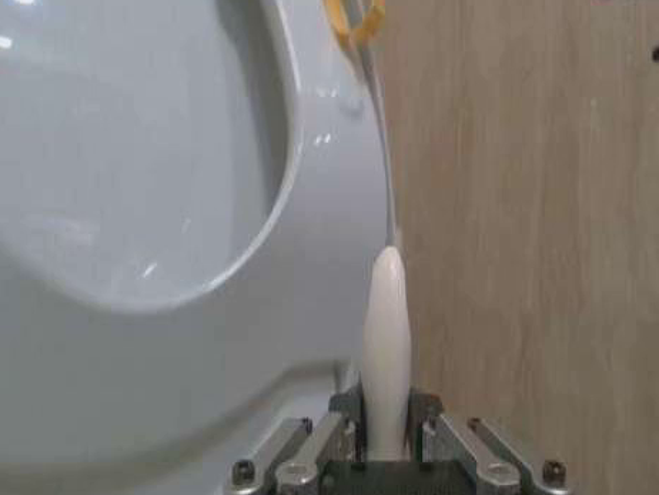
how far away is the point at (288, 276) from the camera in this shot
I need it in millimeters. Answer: About 301 millimeters.
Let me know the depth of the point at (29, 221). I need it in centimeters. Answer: About 27.7 centimeters.
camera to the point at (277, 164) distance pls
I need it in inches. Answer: About 14.2 inches.
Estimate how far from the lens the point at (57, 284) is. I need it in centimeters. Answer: About 22.0 centimeters.
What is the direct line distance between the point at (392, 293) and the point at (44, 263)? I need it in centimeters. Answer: About 15.6 centimeters.
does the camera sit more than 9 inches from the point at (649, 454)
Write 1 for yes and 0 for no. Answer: 1
